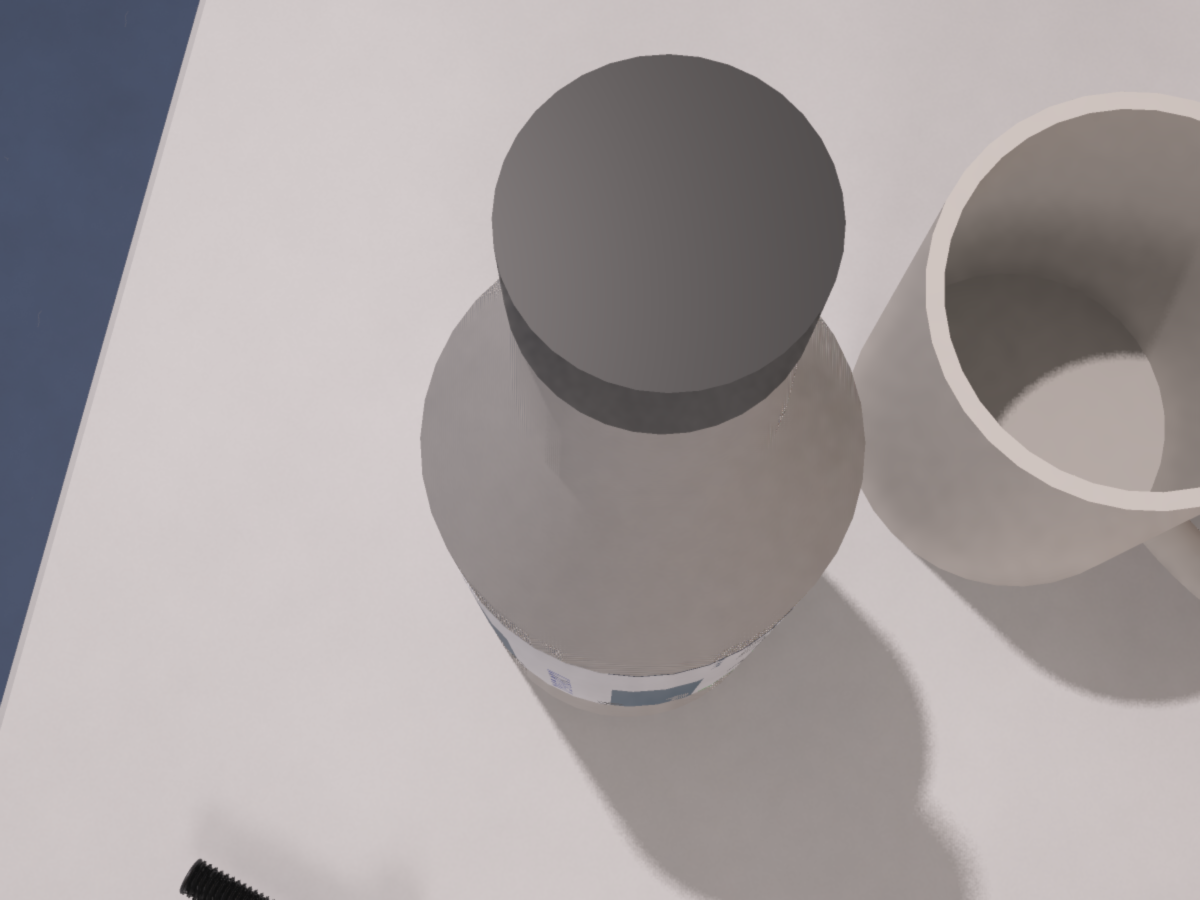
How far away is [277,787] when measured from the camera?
1.221ft

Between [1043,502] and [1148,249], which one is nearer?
[1043,502]

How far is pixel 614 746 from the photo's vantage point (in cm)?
37.4

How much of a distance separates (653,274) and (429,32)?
266 mm

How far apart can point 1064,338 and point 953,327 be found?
0.93 inches

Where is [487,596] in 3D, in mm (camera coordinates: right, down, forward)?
(-15, 19, 240)

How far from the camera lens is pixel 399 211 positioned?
0.396 m

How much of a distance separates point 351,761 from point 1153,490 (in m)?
0.175

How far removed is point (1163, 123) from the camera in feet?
0.992

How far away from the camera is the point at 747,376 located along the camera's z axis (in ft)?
0.499

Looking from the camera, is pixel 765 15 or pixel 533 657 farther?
pixel 765 15

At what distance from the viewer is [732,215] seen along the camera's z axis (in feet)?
0.506

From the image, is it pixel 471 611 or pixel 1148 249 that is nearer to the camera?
pixel 1148 249

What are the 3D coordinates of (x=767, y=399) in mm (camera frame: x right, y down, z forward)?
(16, -5, 175)

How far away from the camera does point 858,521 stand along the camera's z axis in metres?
0.383

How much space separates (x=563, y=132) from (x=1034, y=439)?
0.809ft

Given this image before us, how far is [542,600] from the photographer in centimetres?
23.1
